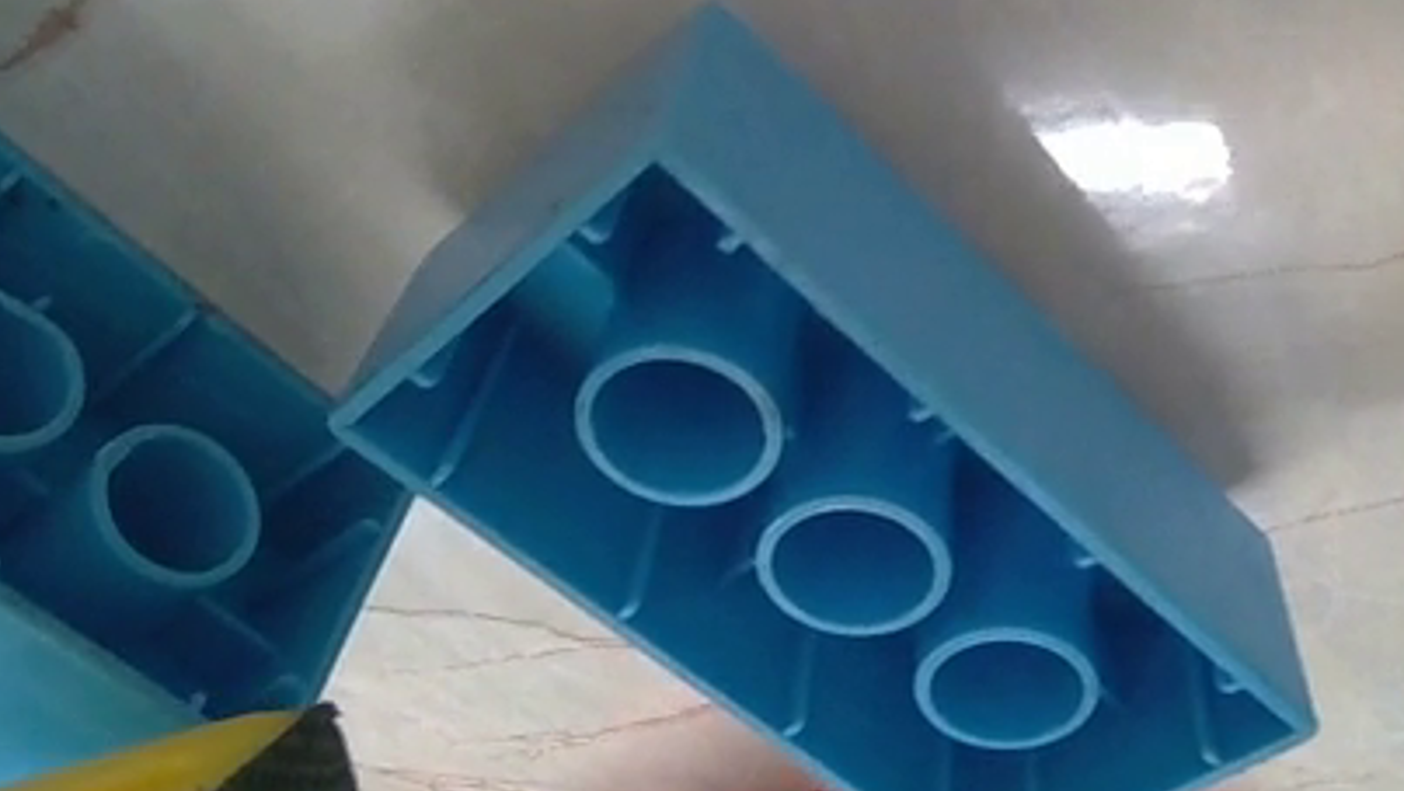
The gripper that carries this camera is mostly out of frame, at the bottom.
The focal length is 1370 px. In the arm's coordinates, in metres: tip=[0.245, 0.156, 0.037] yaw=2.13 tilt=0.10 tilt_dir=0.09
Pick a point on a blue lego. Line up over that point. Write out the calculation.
Blue lego: pixel (726, 440)
Spot straight below the gripper: (901, 694)
Error right in the image ≈ -0.011 m
Error up in the image ≈ 0.021 m
Image right, in the arm's axes = (cos(yaw), sin(yaw)) = (cos(2.13), sin(2.13)) = (-0.531, 0.848)
Image up, in the arm's axes = (-sin(yaw), cos(yaw)) = (-0.848, -0.531)
Move = error right * image right + error up * image up = -0.011 * (-0.531, 0.848) + 0.021 * (-0.848, -0.531) = (-0.012, -0.020) m
Goal = tip + move = (0.245, 0.156) + (-0.012, -0.020) = (0.233, 0.136) m
Length of the move = sqrt((-0.012)^2 + (-0.020)^2) = 0.023 m
Lined up before moving (within 0.02 m)? 0.023 >= 0.02, so no
